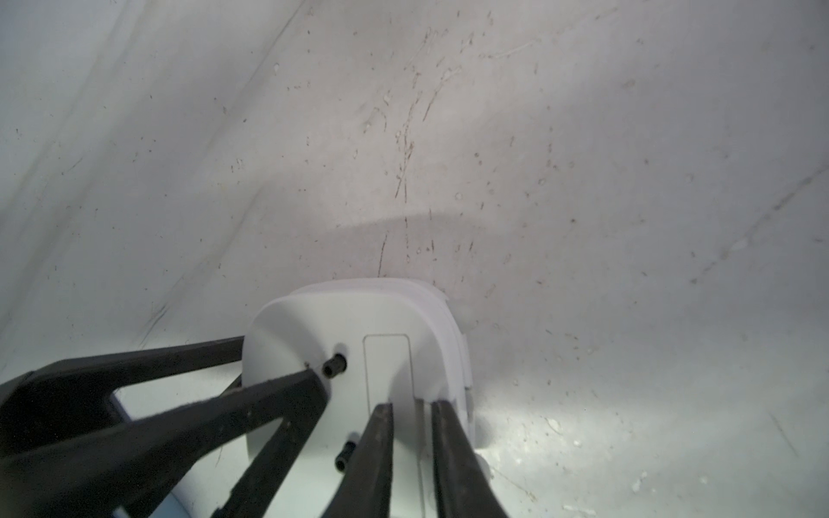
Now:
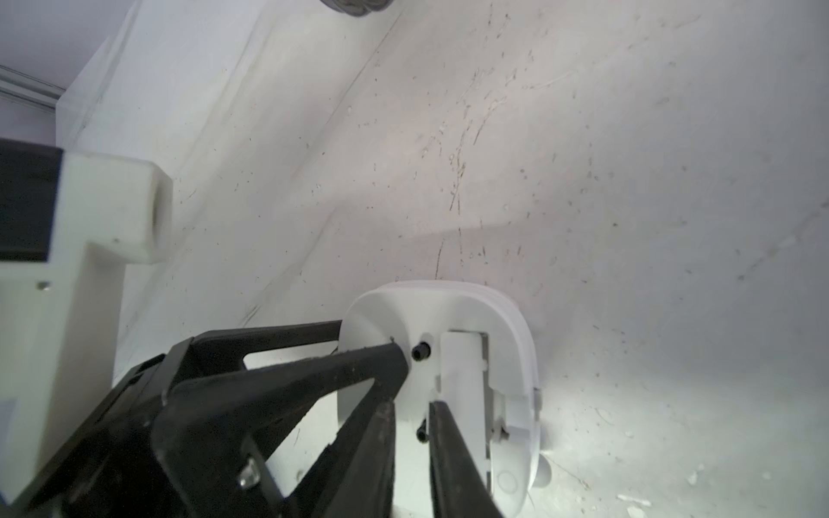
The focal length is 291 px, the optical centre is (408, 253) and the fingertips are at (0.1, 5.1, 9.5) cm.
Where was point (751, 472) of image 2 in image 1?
[690, 477]
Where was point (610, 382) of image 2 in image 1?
[561, 390]
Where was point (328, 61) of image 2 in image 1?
[249, 4]
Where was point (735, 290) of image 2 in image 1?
[688, 294]
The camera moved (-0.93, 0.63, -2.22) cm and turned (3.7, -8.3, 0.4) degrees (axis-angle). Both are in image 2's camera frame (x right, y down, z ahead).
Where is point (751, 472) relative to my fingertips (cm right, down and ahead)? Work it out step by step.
In image 1: (690, 477)
Lens distortion: small
Corrected for the turn = (690, 477) rotated by (-3.7, 8.3, -0.4) degrees = (811, 552)
Parallax in y = 552 - 472 = 80 px
Pixels from centre = 552 - 253 = 299 px
Depth = (focal length * move down - pixels from centre * move ahead) / parallax = (291 * 0.63 - 299 * (-2.22)) / 80 = (183.33 - (-663.78)) / 80 = 847.11 / 80 = 10.6 cm
Right of the camera ~ 12.5 cm
Down from the camera ~ 7.5 cm
Offset = (right, down, depth) - fingertips = (12.5, 7.5, 10.6) - (0.1, 5.1, 9.5) = (12.4, 2.4, 1.1) cm
Is that point where the fingertips would close? no
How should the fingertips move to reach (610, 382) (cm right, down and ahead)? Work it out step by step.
In image 1: (561, 390)
Lens distortion: small
Corrected for the turn = (561, 390) rotated by (-3.7, 8.3, -0.4) degrees = (628, 427)
Parallax in y = 427 - 382 = 45 px
Pixels from centre = 427 - 253 = 174 px
Depth = (focal length * move down - pixels from centre * move ahead) / parallax = (291 * 0.63 - 174 * (-2.22)) / 45 = (183.33 - (-386.28)) / 45 = 569.61 / 45 = 12.7 cm
Right of the camera ~ 8.9 cm
Down from the camera ~ 5.2 cm
Offset = (right, down, depth) - fingertips = (8.9, 5.2, 12.7) - (0.1, 5.1, 9.5) = (8.8, 0.1, 3.2) cm
Is that point where the fingertips would close? no
